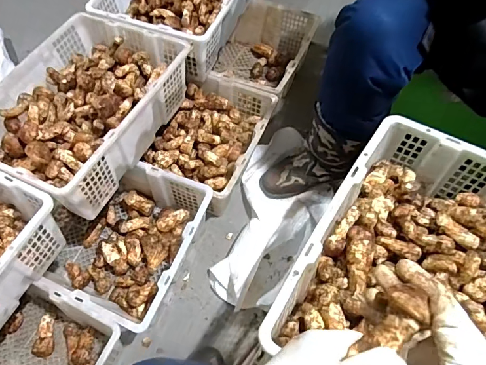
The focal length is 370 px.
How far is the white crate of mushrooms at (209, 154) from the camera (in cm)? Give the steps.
Edges: (273, 95), (212, 214)
True size ≈ 37.6 cm
Size in pixels = sqrt((273 - 212)^2 + (214 - 95)^2) = 134 px
Depth = focal length * true size / size in pixels = 370 * 37.6 / 134 = 103.8 cm
